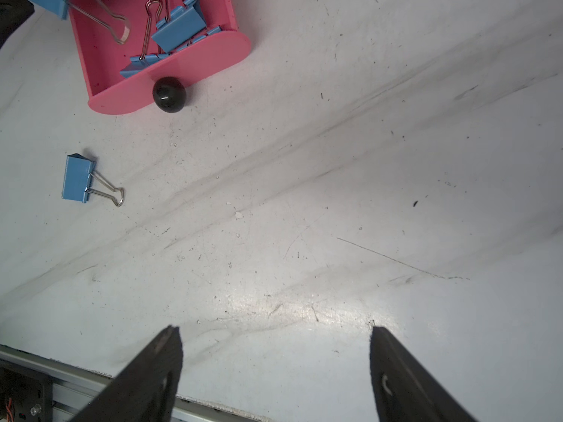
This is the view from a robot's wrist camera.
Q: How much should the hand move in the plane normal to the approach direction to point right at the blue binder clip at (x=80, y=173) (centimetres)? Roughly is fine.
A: 23 cm to the left; 2 cm down
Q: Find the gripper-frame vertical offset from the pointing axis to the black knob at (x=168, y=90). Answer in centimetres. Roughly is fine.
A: 7 cm up
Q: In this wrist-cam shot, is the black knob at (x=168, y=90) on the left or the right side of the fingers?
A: left
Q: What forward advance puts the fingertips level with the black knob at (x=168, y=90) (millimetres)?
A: 187 mm
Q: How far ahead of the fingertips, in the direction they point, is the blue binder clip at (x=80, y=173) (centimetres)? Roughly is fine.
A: 21 cm
